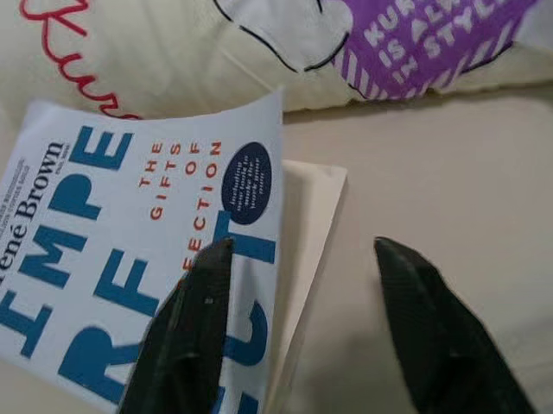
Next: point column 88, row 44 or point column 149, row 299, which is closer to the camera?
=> point column 149, row 299
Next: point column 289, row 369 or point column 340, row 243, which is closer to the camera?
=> point column 289, row 369
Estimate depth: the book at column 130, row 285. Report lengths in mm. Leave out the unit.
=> 172
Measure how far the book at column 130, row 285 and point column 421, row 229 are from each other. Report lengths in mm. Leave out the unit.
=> 147
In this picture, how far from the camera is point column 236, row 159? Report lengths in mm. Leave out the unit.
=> 162
